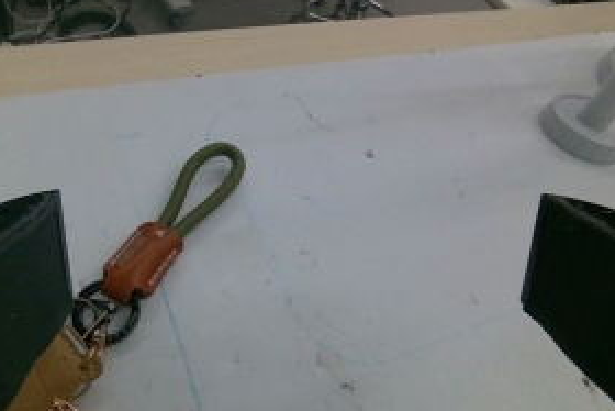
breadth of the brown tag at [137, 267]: 2 cm
